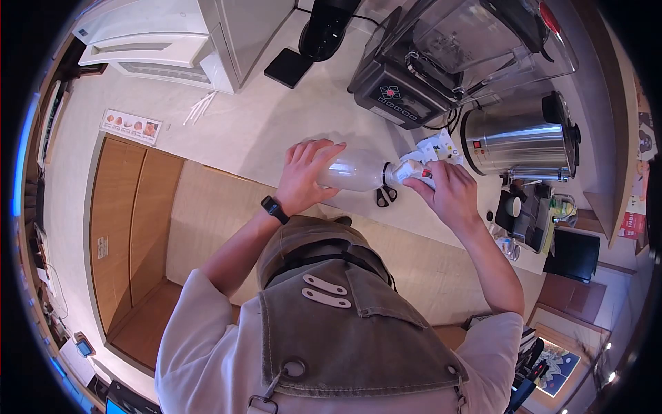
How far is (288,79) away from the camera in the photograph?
1.510 ft

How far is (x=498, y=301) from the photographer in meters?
0.28

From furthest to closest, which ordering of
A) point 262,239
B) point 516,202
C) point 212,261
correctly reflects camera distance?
point 516,202 → point 262,239 → point 212,261

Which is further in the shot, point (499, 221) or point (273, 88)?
point (499, 221)

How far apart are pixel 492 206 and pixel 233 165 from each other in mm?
952

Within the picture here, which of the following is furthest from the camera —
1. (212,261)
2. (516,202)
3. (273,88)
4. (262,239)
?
(516,202)

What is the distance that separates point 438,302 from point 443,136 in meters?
2.00

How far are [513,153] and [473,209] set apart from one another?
39.8 cm

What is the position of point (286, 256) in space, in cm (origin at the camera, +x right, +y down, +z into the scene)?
(-10.6, 9.6, 41.1)

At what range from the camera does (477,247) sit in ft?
1.00

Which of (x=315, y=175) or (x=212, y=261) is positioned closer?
(x=212, y=261)

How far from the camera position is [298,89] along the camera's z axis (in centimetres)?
47.4

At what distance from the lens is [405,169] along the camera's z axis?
32.4 centimetres

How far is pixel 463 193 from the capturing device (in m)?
0.29

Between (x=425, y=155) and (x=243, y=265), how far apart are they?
0.47 m

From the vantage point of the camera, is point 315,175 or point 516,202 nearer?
point 315,175

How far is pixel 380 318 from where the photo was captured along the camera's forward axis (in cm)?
23.1

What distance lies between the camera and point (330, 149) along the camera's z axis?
0.38 metres

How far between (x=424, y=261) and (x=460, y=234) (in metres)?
1.58

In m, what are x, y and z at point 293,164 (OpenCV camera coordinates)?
(-0.088, -0.084, 0.396)

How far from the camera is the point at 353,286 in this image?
0.979ft

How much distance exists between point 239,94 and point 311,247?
0.42 metres

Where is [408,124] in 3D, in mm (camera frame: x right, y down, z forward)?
(174, -215, 490)
